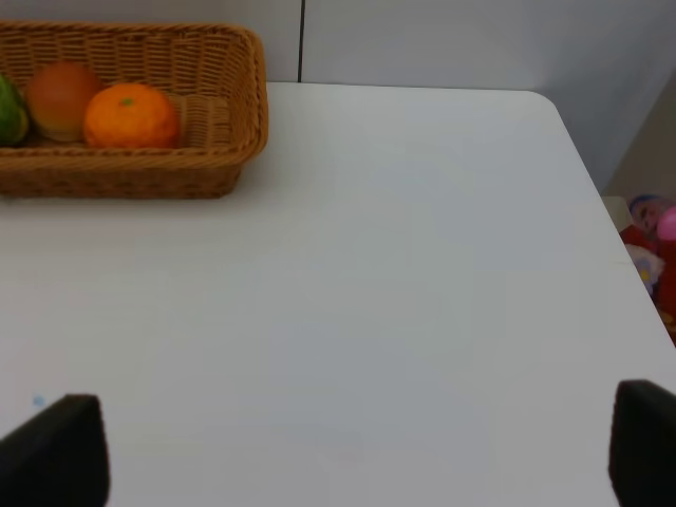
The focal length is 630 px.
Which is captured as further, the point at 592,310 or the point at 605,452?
the point at 592,310

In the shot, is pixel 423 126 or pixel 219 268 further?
pixel 423 126

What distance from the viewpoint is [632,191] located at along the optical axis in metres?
0.981

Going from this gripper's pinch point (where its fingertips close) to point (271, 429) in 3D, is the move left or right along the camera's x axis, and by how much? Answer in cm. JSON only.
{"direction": "left", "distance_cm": 4.6}

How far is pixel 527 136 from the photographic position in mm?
640

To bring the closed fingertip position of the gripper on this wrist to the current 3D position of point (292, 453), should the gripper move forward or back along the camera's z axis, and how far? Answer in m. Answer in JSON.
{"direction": "forward", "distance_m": 0.276}

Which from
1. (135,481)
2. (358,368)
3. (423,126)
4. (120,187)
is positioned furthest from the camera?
(423,126)

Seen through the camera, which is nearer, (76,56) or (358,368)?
(358,368)

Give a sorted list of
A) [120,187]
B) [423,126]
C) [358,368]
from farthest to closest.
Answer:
[423,126] > [120,187] > [358,368]

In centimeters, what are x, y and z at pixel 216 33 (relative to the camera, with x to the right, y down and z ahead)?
(-11.1, -20.5, 58.7)

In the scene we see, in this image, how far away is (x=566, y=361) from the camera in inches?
18.06

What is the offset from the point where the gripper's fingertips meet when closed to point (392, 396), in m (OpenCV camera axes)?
(0.032, 0.062, 0.308)

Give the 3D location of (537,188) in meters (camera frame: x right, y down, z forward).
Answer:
(0.183, -0.063, 0.587)

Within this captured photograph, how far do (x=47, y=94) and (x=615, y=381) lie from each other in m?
0.487

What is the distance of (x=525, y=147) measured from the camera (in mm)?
627

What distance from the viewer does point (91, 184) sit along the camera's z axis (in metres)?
0.505

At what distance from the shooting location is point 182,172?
49.3 centimetres

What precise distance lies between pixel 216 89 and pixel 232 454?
0.364 m

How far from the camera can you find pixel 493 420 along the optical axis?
42.2cm

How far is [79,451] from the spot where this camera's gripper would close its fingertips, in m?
0.049

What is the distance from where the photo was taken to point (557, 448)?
41.2cm

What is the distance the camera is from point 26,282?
1.536ft

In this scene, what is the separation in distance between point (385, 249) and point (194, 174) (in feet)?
0.532

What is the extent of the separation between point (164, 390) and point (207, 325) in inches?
2.23

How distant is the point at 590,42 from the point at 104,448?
26.02 inches

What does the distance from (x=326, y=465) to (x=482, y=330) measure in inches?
6.16

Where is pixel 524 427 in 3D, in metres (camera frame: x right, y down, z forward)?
(0.123, 0.111, 0.421)
